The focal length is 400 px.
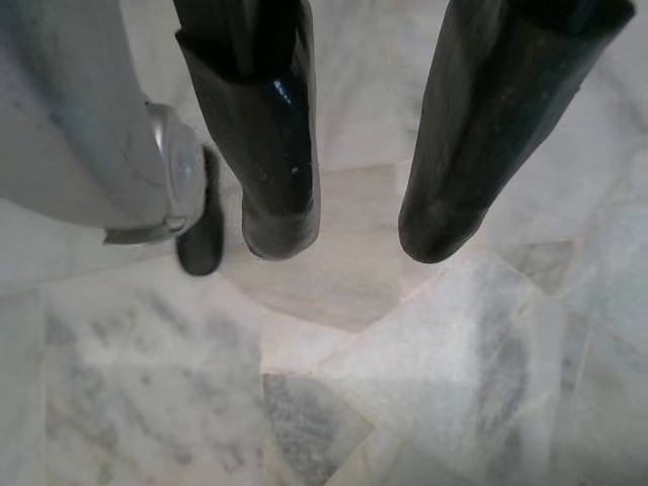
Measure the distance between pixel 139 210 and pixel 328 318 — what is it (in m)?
0.423

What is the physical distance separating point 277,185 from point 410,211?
0.038m

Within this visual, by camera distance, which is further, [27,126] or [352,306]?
[352,306]

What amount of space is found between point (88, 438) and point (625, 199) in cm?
93.6

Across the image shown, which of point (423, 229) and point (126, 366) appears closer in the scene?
point (423, 229)

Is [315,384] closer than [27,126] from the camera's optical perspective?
No

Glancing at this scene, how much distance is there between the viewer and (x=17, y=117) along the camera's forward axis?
0.149 m

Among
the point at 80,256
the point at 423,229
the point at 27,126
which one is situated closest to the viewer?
the point at 423,229

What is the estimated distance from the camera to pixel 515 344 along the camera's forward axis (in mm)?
642

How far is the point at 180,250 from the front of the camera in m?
0.563

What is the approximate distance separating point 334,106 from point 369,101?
5.5cm

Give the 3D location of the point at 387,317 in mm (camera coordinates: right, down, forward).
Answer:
(95, 108, 623)

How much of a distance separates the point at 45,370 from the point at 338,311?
0.445m

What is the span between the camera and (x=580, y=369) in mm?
650

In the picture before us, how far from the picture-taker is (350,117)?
61.6 centimetres

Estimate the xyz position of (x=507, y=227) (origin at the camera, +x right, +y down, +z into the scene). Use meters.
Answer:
(0.294, -0.034, 0.642)

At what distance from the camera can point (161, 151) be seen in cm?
23.4

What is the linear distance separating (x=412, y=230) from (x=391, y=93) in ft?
1.918

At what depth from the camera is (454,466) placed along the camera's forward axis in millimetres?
631

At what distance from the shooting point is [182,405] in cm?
59.8

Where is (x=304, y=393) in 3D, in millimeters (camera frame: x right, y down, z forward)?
(-34, 224, 612)

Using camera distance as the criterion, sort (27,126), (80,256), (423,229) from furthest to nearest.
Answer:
1. (80,256)
2. (27,126)
3. (423,229)

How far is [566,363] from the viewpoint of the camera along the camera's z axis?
0.648 metres
